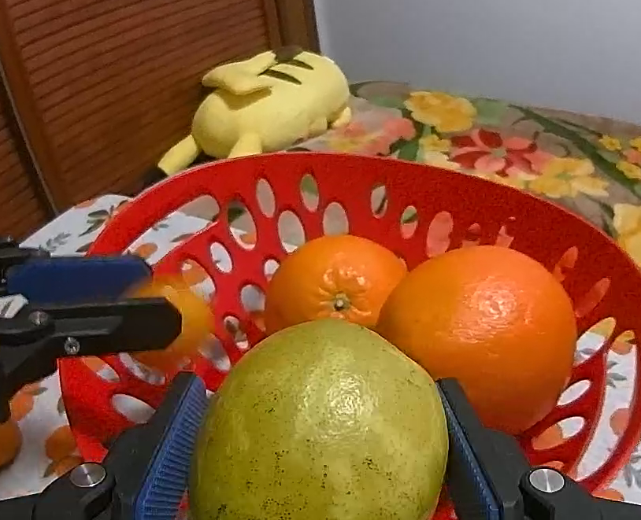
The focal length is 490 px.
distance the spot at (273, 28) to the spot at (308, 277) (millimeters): 1130
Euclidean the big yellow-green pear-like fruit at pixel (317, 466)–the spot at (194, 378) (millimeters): 47
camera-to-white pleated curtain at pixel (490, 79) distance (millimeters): white pleated curtain not visible
